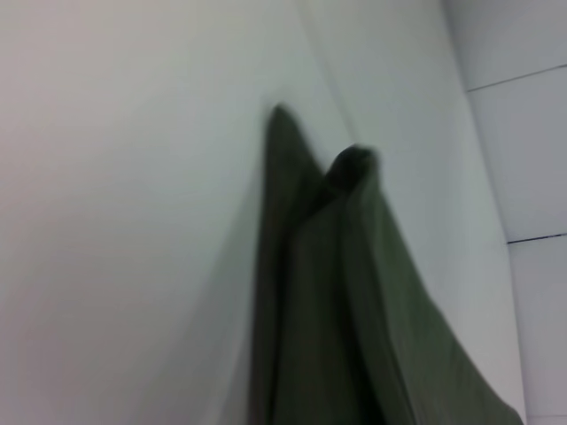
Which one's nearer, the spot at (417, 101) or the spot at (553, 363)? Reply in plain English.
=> The spot at (417, 101) sits closer.
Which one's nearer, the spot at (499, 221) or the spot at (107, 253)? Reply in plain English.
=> The spot at (107, 253) sits closer.
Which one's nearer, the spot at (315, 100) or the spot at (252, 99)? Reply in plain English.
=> The spot at (252, 99) sits closer.
